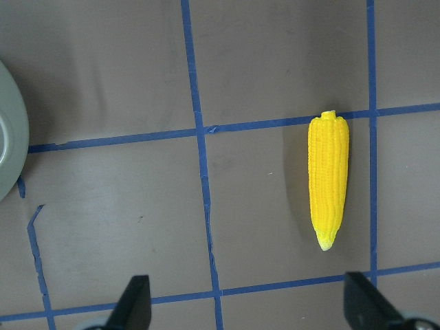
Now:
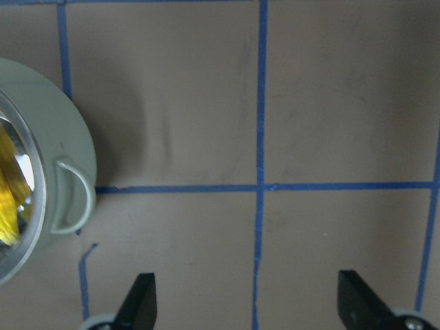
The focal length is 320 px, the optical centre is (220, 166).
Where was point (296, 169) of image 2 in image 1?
[233, 109]
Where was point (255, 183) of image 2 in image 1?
[194, 126]
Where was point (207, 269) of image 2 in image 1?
[158, 220]
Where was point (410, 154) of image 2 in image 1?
[343, 83]
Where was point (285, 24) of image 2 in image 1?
out of view
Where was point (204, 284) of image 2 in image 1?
[157, 236]
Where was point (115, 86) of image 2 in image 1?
[41, 40]
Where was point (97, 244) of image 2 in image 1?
[43, 205]
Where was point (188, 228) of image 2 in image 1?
[133, 180]
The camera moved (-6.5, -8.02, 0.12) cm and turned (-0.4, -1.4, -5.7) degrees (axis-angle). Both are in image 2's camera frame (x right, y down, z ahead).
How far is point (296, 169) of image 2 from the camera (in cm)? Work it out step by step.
In image 1: (233, 109)
Lens distortion: small
Corrected for the turn = (233, 109) rotated by (0.4, 1.4, 5.7) degrees = (247, 109)
Parallax in y = 109 - 169 = -60 px
Pixels from centre = 109 - 166 = -57 px
Depth = (focal length * move down - pixels from centre * move ahead) / parallax = (320 * (-8.02) - (-57) * 0.12) / (-60) = (-2566.4 - (-6.84)) / (-60) = -2559.56 / (-60) = 42.7 cm
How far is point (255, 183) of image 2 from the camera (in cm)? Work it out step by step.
In image 1: (194, 126)
Lens distortion: small
Corrected for the turn = (194, 126) rotated by (0.4, 1.4, 5.7) degrees = (206, 122)
Parallax in y = 122 - 183 = -61 px
Pixels from centre = 122 - 166 = -44 px
Depth = (focal length * move down - pixels from centre * move ahead) / parallax = (320 * (-8.02) - (-44) * 0.12) / (-61) = (-2566.4 - (-5.28)) / (-61) = -2561.12 / (-61) = 42.0 cm
